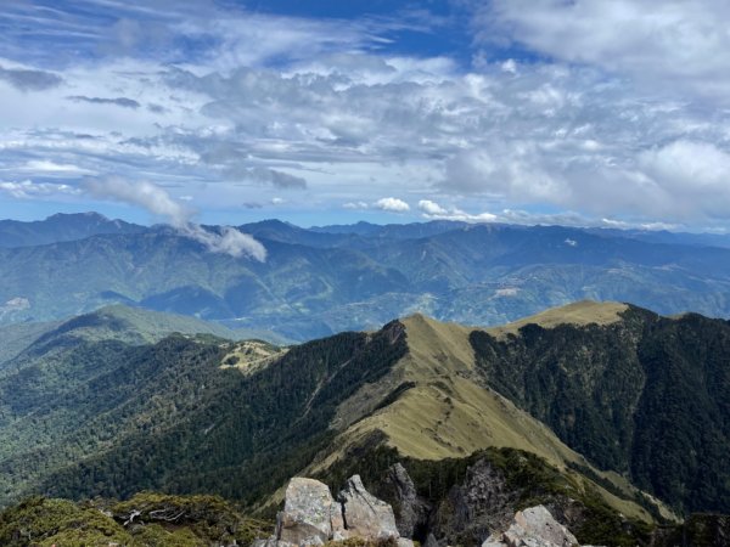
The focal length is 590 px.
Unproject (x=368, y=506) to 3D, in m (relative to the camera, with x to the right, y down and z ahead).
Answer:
(0.40, 30.93, 78.69)

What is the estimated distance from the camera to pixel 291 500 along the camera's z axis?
6919 centimetres

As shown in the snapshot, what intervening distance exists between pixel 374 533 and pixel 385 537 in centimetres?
1220

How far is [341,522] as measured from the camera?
237 ft

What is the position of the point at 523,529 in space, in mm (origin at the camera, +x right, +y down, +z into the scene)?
(18799, 30323, 70188)

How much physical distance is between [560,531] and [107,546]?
5950 centimetres

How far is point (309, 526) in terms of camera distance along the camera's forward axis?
222 feet

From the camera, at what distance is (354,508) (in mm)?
77062

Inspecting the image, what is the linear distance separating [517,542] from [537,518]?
19.8 metres

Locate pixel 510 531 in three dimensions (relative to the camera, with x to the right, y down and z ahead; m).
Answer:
(16.25, 28.89, 66.25)

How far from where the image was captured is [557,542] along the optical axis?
7619 centimetres

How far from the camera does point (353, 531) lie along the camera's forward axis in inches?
2822

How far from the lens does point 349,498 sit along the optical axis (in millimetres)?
79875

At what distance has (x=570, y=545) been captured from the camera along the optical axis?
74.4 m

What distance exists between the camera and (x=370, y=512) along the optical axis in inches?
3061
